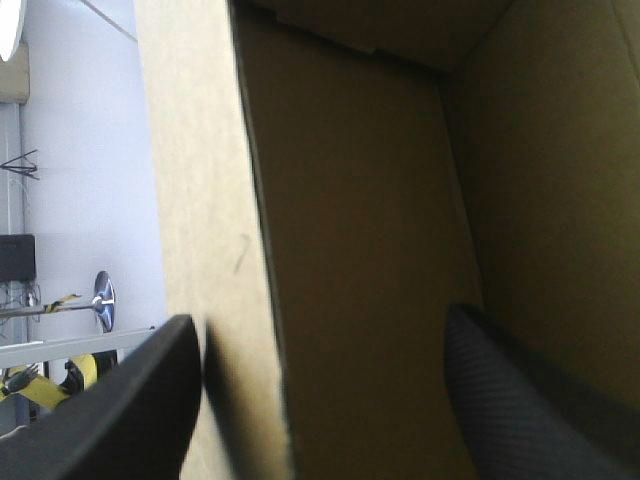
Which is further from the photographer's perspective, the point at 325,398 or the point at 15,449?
the point at 325,398

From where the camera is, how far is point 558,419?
0.07 metres

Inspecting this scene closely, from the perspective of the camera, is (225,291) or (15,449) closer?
(15,449)

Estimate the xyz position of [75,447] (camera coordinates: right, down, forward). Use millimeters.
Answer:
(-32, 31, 66)

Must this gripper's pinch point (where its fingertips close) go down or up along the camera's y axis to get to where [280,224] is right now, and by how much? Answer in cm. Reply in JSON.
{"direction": "up", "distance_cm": 3.0}

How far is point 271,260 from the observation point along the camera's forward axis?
9.6 centimetres

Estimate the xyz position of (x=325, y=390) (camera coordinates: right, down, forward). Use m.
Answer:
(0.002, 0.035, 0.098)

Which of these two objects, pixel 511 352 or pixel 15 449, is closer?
pixel 15 449

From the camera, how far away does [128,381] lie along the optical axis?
8.5 cm

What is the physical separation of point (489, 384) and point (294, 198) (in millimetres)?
53

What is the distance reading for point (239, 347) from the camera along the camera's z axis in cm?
10.5

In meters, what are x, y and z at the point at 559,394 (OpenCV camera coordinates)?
(0.038, 0.028, 0.078)

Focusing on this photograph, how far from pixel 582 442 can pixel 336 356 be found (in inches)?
1.93

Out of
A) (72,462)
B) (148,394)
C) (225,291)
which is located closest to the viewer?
(72,462)

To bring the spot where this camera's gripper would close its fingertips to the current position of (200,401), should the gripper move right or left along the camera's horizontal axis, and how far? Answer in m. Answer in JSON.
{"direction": "left", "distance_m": 0.029}

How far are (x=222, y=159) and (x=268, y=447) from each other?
0.06 m

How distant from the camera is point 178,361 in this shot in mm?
101

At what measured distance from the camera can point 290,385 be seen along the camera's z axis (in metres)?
0.09

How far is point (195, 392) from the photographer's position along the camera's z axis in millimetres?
112

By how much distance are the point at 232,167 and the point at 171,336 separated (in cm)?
3.7

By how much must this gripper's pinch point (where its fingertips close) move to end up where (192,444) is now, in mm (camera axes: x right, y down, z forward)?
(-35, 30, 13)

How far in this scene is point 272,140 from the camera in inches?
4.16

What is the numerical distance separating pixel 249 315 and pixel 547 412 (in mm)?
55

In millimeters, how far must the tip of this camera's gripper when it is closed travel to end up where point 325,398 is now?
23

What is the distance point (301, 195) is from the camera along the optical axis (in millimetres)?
108

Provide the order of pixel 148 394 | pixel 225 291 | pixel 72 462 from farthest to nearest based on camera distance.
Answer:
pixel 225 291 > pixel 148 394 > pixel 72 462
